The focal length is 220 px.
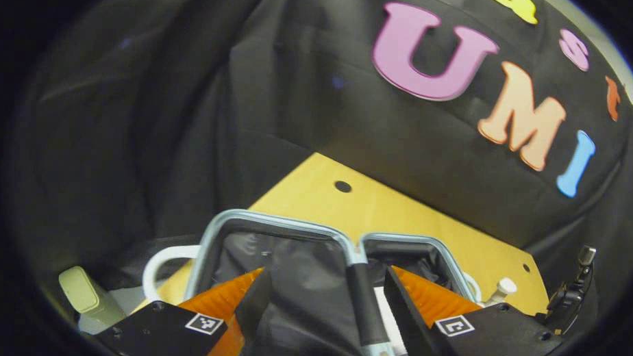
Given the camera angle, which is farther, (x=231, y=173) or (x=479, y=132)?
(x=231, y=173)

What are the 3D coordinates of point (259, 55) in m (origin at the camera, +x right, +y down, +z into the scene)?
(-0.178, -0.419, 0.554)

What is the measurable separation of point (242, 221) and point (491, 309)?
1.065 feet

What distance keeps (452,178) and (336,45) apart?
0.570 m

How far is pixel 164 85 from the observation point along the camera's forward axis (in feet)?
1.379

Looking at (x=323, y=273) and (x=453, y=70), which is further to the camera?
(x=453, y=70)

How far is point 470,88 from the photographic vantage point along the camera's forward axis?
17.51 inches

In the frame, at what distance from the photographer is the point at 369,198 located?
61.0cm

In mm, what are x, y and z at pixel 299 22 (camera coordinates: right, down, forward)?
(-63, -515, 485)

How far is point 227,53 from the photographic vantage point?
524 mm

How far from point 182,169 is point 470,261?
939mm

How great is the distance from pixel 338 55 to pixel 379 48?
11.7cm

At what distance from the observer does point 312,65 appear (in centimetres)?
56.0

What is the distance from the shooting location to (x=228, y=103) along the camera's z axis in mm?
636

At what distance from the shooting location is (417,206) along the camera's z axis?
2.156ft

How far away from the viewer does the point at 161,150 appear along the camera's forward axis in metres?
0.525

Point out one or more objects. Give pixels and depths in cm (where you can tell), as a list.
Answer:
- pale cream bottle [79,289]
- black strap [363,303]: 24.2 cm
- suitcase [277,221]: 33.9 cm

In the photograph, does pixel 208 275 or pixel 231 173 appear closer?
pixel 208 275
